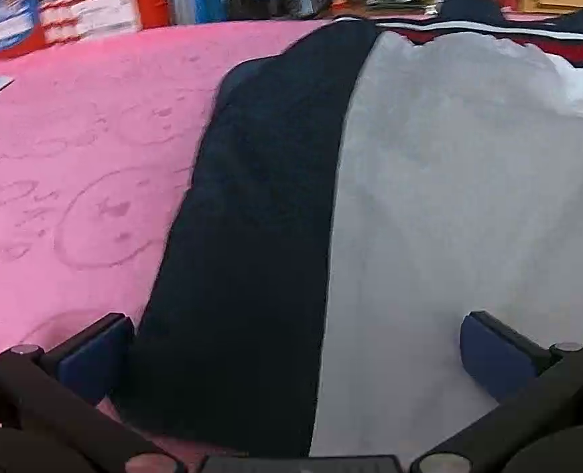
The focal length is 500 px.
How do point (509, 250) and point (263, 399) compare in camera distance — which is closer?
point (263, 399)

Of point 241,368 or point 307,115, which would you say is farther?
point 307,115

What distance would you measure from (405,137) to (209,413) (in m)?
0.115

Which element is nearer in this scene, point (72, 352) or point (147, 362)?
point (72, 352)

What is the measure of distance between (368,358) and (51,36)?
0.447 metres

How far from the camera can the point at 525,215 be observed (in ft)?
0.517

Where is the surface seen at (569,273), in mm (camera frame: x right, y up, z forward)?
(89, -13, 144)

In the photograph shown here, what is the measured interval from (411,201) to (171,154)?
0.476 ft

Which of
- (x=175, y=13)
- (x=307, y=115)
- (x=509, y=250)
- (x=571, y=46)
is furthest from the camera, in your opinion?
(x=175, y=13)

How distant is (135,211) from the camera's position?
0.224 metres

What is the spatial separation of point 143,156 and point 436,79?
157mm

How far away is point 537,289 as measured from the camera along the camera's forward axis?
0.467ft

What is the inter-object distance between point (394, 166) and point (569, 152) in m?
0.072

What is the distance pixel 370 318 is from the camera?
141 millimetres

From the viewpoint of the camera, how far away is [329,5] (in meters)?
0.449

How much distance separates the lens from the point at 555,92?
0.736ft

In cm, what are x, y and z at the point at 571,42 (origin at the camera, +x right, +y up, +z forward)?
(18.6, 12.6, 27.7)

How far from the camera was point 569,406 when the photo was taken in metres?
0.072

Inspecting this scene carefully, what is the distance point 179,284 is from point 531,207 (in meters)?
0.118

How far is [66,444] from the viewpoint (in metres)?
0.066

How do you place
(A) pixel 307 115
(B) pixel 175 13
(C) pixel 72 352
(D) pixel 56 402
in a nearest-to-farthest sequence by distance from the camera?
(D) pixel 56 402
(C) pixel 72 352
(A) pixel 307 115
(B) pixel 175 13

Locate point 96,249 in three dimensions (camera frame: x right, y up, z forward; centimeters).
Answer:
(-8.4, -0.6, 20.6)

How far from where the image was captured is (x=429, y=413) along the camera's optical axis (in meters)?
0.121
